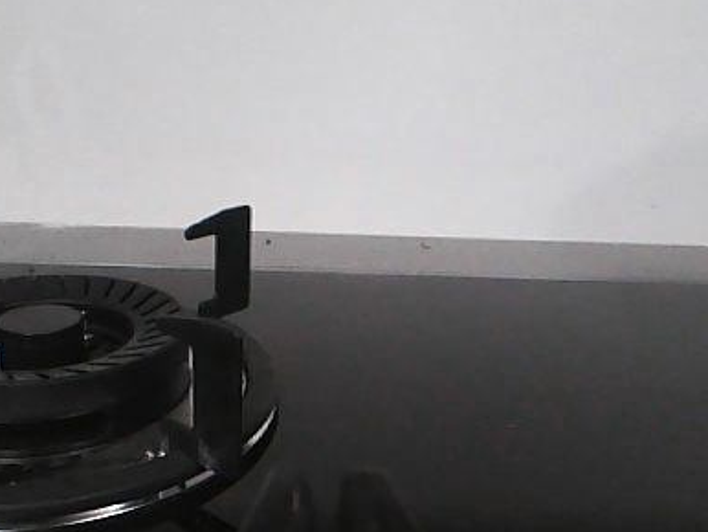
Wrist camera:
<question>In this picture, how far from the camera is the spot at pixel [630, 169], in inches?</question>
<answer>23.8 inches.</answer>
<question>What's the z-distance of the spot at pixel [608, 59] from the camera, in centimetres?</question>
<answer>58.0 centimetres.</answer>
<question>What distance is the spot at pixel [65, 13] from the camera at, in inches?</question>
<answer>21.6 inches.</answer>
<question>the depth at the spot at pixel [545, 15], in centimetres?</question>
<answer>56.9 centimetres.</answer>
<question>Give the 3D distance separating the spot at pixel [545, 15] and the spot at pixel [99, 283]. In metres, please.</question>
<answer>0.335 metres.</answer>
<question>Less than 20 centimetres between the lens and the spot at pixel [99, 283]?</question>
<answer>No.</answer>
